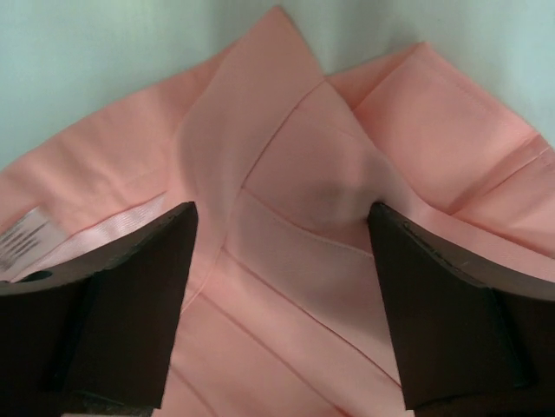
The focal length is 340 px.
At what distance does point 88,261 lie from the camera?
0.083 metres

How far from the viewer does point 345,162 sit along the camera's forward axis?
0.147 metres

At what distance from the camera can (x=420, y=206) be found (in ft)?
0.503

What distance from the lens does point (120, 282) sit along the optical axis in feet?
0.263

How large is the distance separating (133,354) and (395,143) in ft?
0.452

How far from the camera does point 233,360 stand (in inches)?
7.25

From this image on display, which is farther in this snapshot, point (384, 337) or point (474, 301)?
point (384, 337)

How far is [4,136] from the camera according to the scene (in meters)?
0.212

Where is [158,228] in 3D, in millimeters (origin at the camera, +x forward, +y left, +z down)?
(110, 40, 12)

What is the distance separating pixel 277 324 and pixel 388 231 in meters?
0.087

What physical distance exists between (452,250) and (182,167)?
129mm

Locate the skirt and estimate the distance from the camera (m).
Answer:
(286,174), 0.154 m

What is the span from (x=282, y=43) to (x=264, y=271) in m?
0.109

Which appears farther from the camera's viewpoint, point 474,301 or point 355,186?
point 355,186

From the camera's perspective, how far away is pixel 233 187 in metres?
0.162

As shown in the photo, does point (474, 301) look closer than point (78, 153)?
Yes

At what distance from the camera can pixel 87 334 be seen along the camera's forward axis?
68 mm

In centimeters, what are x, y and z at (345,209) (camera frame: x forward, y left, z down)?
(15.2, -2.9, 0.8)
